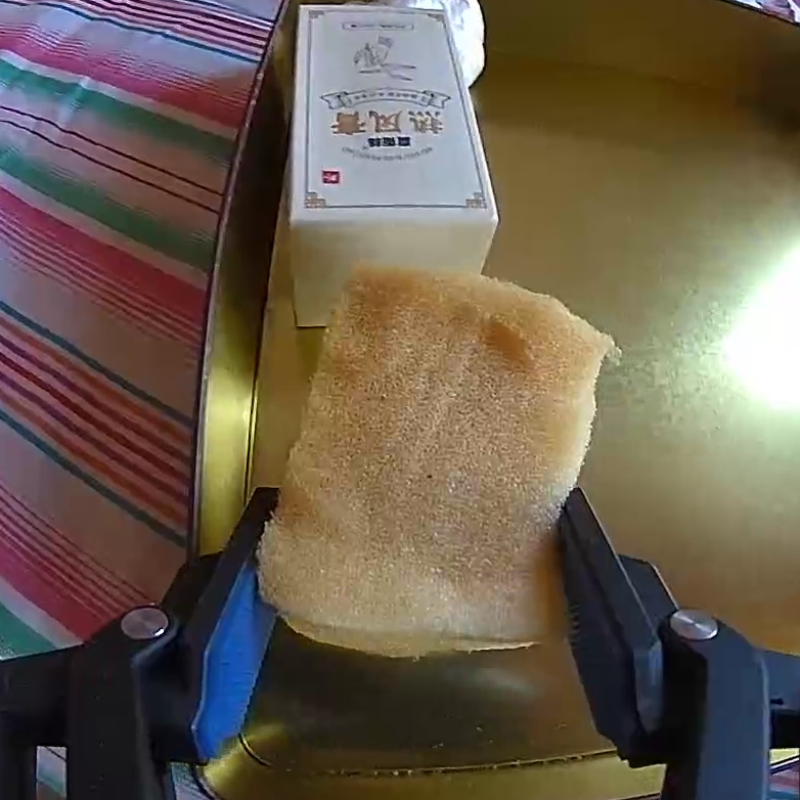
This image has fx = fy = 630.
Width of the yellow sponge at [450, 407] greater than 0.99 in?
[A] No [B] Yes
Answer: B
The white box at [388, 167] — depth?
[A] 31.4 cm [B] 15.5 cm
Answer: B
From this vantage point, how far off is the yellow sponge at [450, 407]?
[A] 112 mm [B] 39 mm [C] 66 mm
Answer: A
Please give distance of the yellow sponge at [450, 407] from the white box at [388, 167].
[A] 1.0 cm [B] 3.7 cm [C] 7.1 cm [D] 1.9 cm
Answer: C
